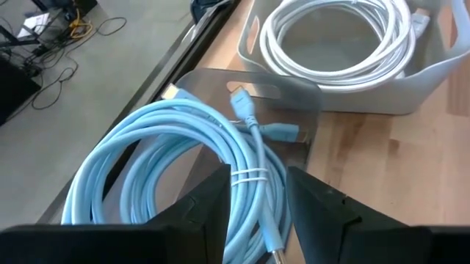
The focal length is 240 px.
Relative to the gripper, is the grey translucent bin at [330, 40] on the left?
No
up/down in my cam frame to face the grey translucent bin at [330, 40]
Up, toward the grey translucent bin at [330, 40].
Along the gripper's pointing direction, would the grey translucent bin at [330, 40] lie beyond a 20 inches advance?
No
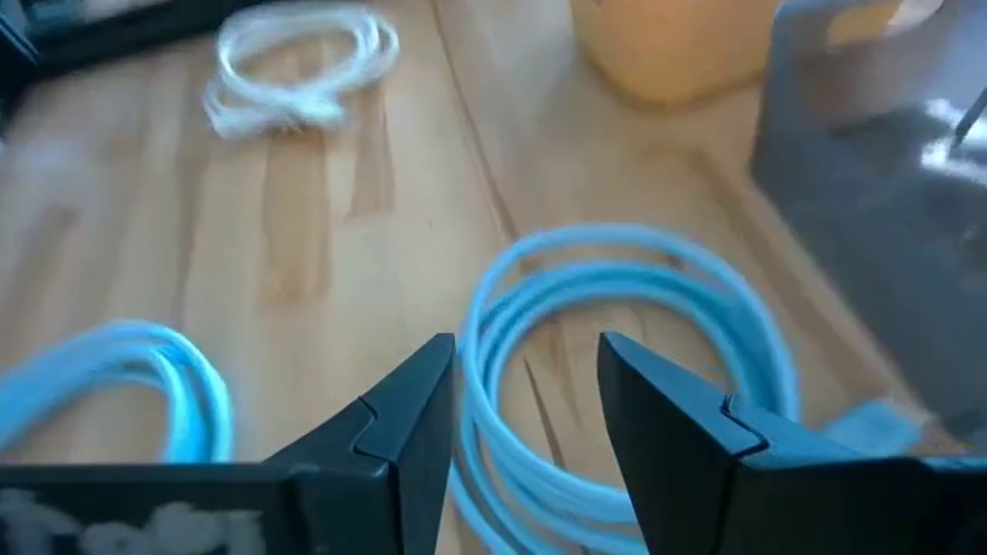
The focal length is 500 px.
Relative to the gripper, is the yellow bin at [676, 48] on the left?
No
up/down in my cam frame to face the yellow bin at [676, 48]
Up, toward the yellow bin at [676, 48].
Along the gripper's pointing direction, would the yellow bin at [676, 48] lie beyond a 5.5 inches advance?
Yes
